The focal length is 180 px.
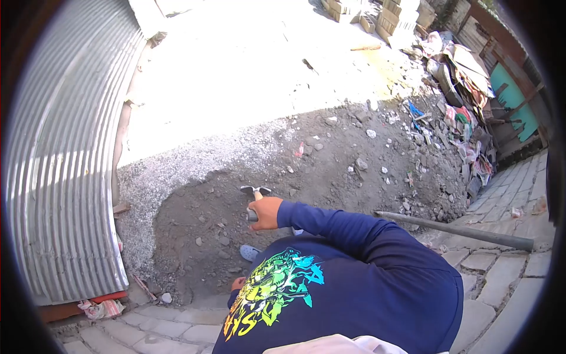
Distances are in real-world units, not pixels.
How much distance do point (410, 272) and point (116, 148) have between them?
6.855 ft

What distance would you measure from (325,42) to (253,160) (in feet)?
6.259

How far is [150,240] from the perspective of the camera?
3.405ft

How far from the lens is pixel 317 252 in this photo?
41.0cm

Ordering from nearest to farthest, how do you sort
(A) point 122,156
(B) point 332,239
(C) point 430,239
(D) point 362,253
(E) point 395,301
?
(E) point 395,301 → (D) point 362,253 → (B) point 332,239 → (C) point 430,239 → (A) point 122,156

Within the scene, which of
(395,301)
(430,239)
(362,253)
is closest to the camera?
(395,301)

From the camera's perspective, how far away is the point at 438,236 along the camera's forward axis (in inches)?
37.70

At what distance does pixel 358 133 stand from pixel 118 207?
2.281 metres

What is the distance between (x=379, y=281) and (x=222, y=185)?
1.347m

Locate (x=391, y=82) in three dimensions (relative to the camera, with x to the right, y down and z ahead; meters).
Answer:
(1.330, -1.221, 1.709)

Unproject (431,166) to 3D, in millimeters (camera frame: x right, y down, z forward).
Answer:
(1386, -137, 1285)

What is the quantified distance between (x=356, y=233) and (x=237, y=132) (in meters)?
1.403

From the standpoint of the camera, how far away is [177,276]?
112.1cm

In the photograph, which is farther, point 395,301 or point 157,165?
point 157,165

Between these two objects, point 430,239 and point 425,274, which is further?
point 430,239

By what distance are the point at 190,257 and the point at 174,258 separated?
14.8 cm

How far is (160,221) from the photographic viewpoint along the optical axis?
1151 millimetres

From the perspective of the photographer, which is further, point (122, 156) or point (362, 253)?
point (122, 156)

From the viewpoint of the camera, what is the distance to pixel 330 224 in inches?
15.96

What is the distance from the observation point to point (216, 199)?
4.592ft

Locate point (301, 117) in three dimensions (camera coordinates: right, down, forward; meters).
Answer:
(0.162, -0.602, 1.645)

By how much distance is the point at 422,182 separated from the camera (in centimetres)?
130.8

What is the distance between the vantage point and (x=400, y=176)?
145.9 cm
